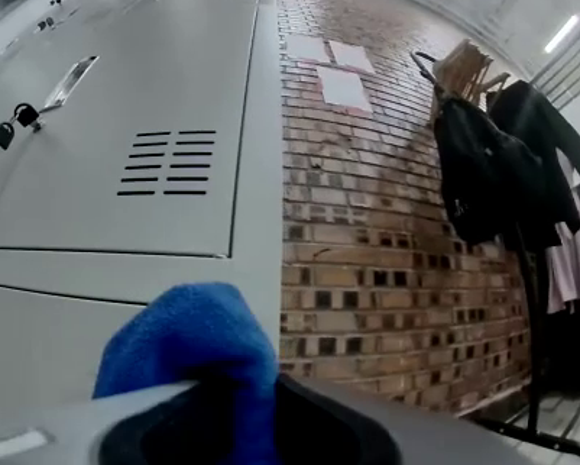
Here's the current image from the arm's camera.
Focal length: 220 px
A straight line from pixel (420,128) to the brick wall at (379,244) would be 68.9 centimeters long.
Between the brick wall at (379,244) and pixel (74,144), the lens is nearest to pixel (74,144).
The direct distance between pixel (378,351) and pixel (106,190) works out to 66.5 centimeters.
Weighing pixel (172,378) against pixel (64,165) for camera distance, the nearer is pixel (172,378).
